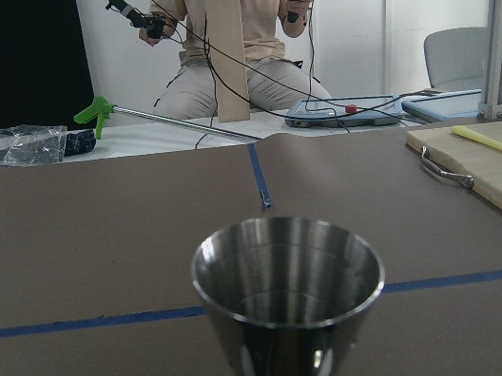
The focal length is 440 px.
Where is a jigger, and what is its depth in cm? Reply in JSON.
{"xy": [288, 286], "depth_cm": 22.6}
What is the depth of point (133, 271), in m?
0.367
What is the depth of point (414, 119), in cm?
112.4
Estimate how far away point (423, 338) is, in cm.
26.4
